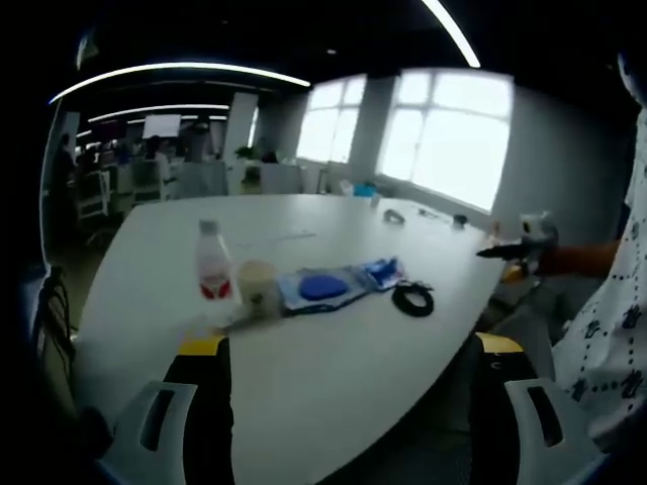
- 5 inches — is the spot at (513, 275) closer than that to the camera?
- No
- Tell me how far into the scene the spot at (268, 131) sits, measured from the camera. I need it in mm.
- The depth is 5262 millimetres.
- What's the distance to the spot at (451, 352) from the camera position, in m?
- Somewhere near 0.340 metres.
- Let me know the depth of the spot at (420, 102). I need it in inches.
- 90.2 inches.
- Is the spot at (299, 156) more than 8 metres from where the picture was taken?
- No
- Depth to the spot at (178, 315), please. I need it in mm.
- 280 millimetres or so.
